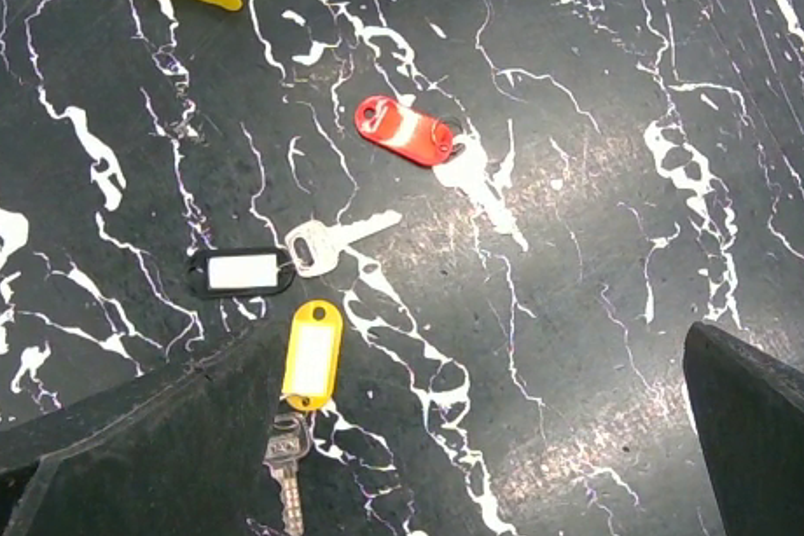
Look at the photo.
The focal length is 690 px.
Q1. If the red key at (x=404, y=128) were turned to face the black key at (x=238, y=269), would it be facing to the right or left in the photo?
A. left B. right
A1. A

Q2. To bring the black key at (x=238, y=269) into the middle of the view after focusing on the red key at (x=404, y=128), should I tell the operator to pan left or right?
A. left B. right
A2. A

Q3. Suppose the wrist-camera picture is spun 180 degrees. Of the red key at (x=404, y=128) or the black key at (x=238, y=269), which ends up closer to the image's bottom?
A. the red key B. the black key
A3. A

